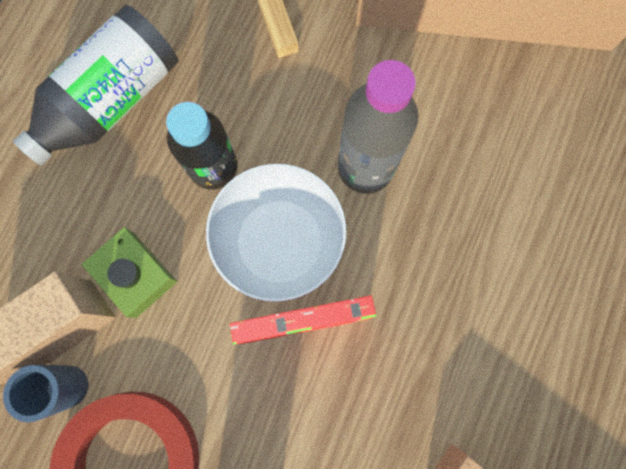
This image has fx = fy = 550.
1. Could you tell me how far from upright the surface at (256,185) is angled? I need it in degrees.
22
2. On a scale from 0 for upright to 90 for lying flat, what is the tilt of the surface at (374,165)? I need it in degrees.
0
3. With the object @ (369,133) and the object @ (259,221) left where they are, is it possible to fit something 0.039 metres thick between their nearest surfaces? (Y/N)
N.
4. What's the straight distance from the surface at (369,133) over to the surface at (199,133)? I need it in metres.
0.125
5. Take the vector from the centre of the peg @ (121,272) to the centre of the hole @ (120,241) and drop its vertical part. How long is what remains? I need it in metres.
0.029
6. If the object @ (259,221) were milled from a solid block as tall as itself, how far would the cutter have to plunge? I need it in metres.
0.048
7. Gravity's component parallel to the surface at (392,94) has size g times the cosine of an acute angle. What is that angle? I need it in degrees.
90
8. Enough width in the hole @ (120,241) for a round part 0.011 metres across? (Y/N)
N.
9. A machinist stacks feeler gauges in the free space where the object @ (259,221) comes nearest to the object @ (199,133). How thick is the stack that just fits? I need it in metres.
0.017
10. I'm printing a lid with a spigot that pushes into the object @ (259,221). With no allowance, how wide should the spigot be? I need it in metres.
0.109
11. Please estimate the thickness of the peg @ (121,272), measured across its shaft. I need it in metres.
0.024
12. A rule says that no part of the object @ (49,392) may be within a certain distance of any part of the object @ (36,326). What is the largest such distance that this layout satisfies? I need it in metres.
0.005
